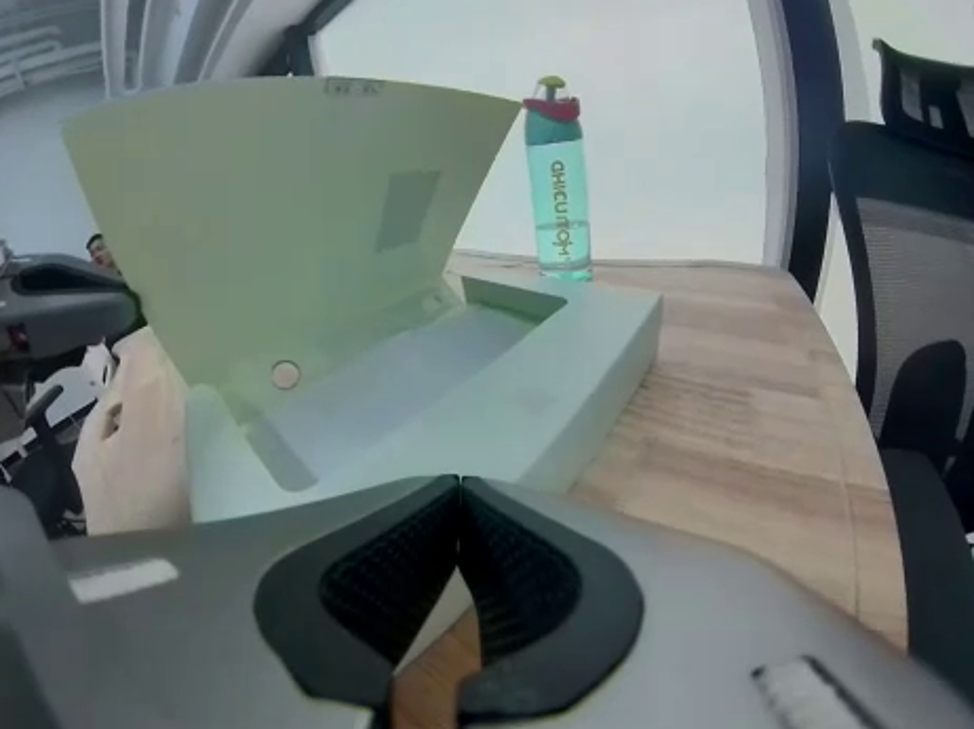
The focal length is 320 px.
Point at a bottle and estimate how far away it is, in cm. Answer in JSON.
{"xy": [555, 159], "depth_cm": 35.9}
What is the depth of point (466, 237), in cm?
109.0
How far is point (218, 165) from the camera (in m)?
0.14
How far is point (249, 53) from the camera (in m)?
1.11
